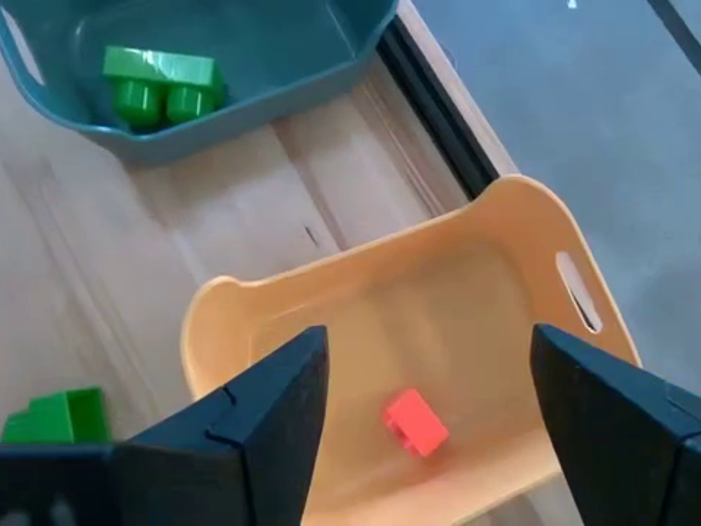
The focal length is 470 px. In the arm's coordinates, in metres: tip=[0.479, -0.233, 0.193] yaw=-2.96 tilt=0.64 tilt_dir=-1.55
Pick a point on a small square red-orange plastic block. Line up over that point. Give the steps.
Small square red-orange plastic block: at (415, 424)
Where the gripper would land: (368, 377)
Error right in the picture ≈ 0.024 m
Error up in the picture ≈ -0.027 m
Picture right, in the arm's axes = (cos(yaw), sin(yaw)) = (cos(-2.96), sin(-2.96)) = (-0.984, -0.181)
Picture up, in the arm's axes = (-sin(yaw), cos(yaw)) = (0.181, -0.984)
Move = error right × picture right + error up × picture up = 0.024 × (-0.984, -0.181) + (-0.027) × (0.181, -0.984) = (-0.029, 0.022) m
New position = tip + move = (0.479, -0.233) + (-0.029, 0.022) = (0.450, -0.211) m
Length of the move = √((-0.029)² + 0.022²) = 0.036 m
Lined up already (within 0.02 m)? 0.036 ≥ 0.02, so no
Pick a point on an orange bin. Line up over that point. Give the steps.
Orange bin: at (428, 301)
Where the gripper would land: (368, 377)
Error right in the picture ≈ 0.038 m
Error up in the picture ≈ 0.049 m
Picture right, in the arm's axes = (cos(yaw), sin(yaw)) = (cos(-2.96), sin(-2.96)) = (-0.984, -0.181)
Picture up, in the arm's axes = (-sin(yaw), cos(yaw)) = (0.181, -0.984)
Move = error right × picture right + error up × picture up = 0.038 × (-0.984, -0.181) + 0.049 × (0.181, -0.984) = (-0.029, -0.055) m
New position = tip + move = (0.479, -0.233) + (-0.029, -0.055) = (0.450, -0.288) m
Length of the move = √((-0.029)² + (-0.055)²) = 0.062 m
Lined up already (within 0.02 m)? 0.062 ≥ 0.02, so no
